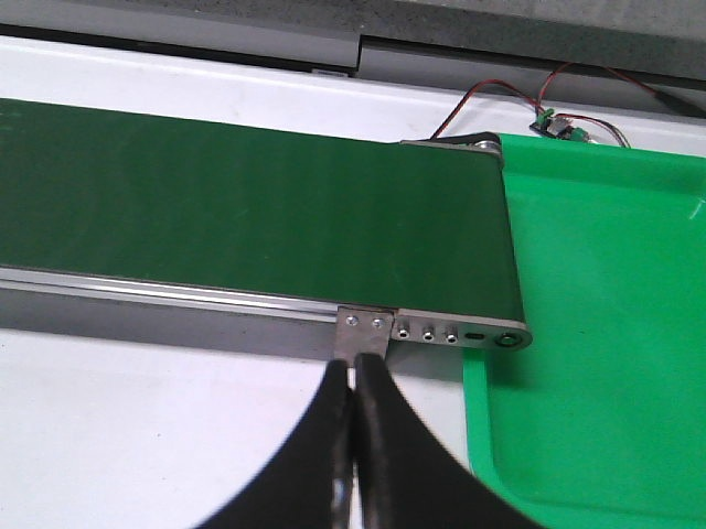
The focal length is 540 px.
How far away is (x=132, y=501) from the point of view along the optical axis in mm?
300

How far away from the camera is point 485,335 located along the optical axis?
0.31 meters

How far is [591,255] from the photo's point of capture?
438mm

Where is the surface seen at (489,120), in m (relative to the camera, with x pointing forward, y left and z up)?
(0.545, -0.140, 0.131)

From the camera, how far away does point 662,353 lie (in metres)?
0.38

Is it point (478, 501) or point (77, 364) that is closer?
point (478, 501)

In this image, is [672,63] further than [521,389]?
Yes

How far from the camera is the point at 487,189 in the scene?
0.38 metres

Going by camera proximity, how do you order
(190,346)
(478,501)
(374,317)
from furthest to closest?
(190,346), (374,317), (478,501)

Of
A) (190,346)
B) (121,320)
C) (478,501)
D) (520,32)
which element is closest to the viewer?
(478,501)

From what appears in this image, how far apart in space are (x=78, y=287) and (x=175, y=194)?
0.268 ft

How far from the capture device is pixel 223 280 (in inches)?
12.39

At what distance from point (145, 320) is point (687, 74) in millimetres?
528

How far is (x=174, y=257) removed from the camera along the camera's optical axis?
0.32m

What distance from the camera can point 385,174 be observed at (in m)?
0.38

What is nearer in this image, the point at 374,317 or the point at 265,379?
the point at 374,317

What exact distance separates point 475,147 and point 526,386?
17.4cm

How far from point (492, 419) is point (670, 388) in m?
0.13

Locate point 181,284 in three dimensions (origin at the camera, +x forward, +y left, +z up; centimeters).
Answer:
(31.1, 9.6, -1.9)

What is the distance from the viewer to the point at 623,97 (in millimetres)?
566

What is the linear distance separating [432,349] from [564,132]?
0.28 m

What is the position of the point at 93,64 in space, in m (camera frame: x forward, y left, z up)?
(0.552, 0.258, 0.189)

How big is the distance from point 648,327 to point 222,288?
0.30 metres
